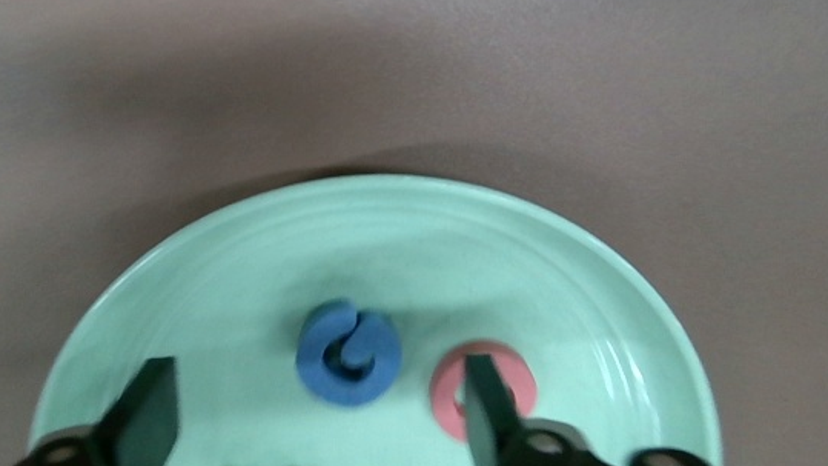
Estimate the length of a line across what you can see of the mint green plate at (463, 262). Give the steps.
Actual size: about 17.3 cm
Opposite edges: (41, 396), (666, 305)
Size in the image = sqrt((666 - 41)^2 + (396 - 305)^2) = 632 px
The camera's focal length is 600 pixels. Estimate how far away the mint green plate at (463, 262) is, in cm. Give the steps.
Depth = focal length * actual size / size in the image = 600 * 17.3 / 632 = 16.4 cm
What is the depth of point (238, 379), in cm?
18.9
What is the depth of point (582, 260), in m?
0.17
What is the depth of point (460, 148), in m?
0.18
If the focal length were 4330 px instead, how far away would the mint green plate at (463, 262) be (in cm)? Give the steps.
Depth = focal length * actual size / size in the image = 4330 * 17.3 / 632 = 118.5 cm
